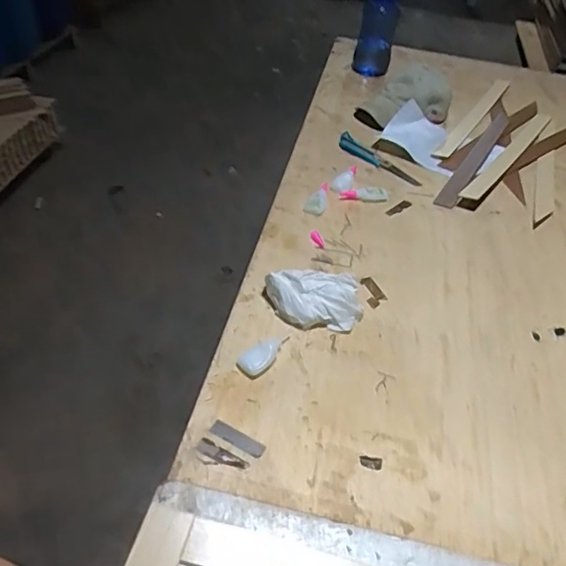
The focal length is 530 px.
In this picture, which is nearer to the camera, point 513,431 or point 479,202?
point 513,431

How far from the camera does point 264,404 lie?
0.75 meters

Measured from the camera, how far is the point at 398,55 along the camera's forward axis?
64.40 inches

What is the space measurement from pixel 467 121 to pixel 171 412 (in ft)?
4.10

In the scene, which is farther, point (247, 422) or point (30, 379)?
point (30, 379)

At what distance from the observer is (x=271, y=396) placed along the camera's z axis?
2.481 ft

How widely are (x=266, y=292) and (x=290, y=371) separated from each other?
0.15 meters

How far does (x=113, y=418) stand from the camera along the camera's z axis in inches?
67.26

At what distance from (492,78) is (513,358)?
1098 millimetres

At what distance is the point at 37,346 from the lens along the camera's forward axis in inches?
74.32

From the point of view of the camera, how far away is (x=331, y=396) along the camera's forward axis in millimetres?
766

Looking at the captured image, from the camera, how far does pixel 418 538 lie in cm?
63.2

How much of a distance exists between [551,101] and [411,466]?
129.4 centimetres

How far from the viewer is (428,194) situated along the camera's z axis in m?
1.17

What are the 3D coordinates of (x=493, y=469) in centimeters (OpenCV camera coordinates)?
(28.2, 25.0, 70.8)

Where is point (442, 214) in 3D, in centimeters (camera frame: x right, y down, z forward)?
(33.9, -14.7, 112.9)

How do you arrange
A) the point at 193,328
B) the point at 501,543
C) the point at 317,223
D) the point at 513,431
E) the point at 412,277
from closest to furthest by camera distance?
1. the point at 501,543
2. the point at 513,431
3. the point at 412,277
4. the point at 317,223
5. the point at 193,328

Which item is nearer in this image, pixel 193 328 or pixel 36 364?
pixel 36 364

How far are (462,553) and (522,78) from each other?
4.819ft

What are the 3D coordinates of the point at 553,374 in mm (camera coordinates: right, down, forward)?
(427, 145, 837)

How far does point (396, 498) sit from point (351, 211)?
0.62m

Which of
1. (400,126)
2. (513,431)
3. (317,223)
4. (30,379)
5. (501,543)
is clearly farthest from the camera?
(30,379)

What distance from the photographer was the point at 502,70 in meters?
1.65
